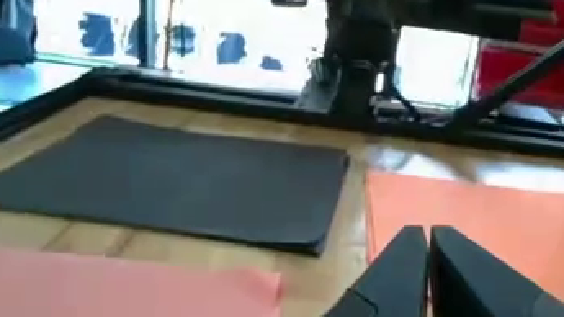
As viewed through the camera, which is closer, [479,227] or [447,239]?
[447,239]

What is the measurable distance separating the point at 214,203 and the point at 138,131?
197mm

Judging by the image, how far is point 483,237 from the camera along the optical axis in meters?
0.48

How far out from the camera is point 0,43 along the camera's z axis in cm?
230.1

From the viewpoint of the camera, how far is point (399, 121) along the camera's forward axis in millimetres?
732

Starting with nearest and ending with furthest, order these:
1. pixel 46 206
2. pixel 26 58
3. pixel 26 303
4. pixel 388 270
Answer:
pixel 388 270
pixel 26 303
pixel 46 206
pixel 26 58

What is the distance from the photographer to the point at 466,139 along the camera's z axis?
0.72 metres

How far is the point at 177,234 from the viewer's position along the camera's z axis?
457 millimetres

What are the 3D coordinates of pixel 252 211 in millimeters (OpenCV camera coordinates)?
(-24, 48, 493)

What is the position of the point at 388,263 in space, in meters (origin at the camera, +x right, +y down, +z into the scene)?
(0.017, 0.017, 0.083)

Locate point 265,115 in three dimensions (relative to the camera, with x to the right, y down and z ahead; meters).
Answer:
(-0.019, -0.059, 0.743)

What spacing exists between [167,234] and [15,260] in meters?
0.11

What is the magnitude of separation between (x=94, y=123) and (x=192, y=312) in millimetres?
366

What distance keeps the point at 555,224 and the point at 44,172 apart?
507 millimetres

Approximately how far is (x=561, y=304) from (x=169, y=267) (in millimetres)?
373

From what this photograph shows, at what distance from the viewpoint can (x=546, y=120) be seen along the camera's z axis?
78.6 cm

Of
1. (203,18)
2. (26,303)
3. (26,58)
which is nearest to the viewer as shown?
(26,303)

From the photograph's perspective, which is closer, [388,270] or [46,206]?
[388,270]

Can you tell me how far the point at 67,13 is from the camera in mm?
3221

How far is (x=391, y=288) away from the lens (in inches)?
2.90

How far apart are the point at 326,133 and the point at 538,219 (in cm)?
30.2

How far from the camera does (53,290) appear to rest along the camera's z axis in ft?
1.25

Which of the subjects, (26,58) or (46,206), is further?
(26,58)
